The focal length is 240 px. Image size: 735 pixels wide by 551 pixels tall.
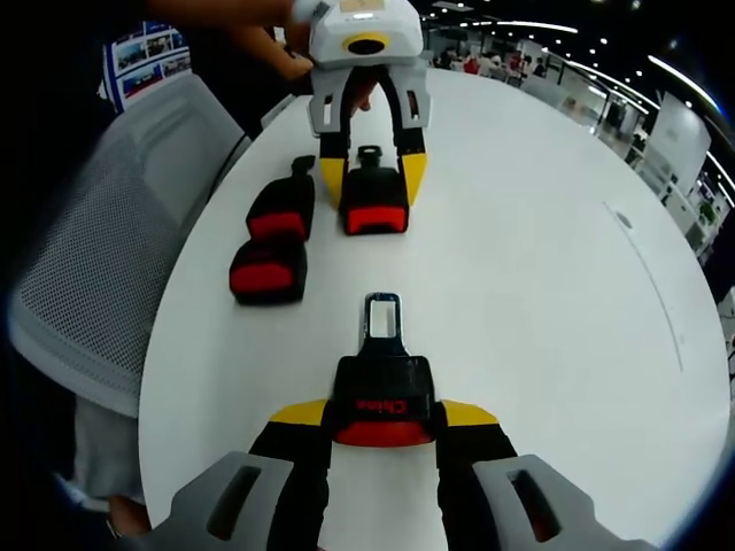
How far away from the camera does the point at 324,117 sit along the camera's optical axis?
0.533 feet

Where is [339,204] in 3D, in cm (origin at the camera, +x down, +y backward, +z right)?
(-7.5, -21.7, -3.3)

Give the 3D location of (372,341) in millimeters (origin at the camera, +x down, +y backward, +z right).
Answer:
(34, -147, -2)

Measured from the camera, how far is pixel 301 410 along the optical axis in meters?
0.091

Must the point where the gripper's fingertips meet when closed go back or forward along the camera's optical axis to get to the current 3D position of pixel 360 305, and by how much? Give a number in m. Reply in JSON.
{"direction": "forward", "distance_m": 0.044}

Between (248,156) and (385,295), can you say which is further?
(248,156)

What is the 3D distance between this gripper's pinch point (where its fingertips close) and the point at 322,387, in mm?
39

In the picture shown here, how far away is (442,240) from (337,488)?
20.2 cm

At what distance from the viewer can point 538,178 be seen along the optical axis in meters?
0.281

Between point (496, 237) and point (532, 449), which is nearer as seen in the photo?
point (532, 449)

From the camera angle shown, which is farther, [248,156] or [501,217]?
[248,156]

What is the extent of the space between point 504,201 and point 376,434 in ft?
0.862

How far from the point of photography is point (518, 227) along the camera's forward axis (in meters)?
0.217

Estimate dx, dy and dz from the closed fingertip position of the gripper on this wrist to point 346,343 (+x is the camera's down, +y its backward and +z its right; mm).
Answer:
(-24, -29, -23)

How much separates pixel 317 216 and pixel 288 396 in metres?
0.159

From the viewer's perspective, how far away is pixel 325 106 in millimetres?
157

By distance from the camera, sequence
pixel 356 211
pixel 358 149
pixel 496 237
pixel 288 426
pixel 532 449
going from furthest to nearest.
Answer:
pixel 358 149 → pixel 496 237 → pixel 356 211 → pixel 532 449 → pixel 288 426

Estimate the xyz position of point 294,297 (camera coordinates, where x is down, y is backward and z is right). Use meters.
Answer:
(0.008, -0.161, -0.055)

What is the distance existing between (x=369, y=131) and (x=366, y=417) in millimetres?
387

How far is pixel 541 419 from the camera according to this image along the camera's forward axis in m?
0.121

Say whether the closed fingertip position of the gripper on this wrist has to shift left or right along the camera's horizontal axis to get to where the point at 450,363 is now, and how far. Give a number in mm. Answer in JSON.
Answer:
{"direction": "right", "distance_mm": 45}

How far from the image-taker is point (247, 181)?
26.3cm

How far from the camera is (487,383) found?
138 mm

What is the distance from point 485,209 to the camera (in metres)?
0.229

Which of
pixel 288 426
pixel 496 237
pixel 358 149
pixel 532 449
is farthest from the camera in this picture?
pixel 358 149

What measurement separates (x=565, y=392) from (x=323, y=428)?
0.563 feet

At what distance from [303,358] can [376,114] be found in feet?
1.491
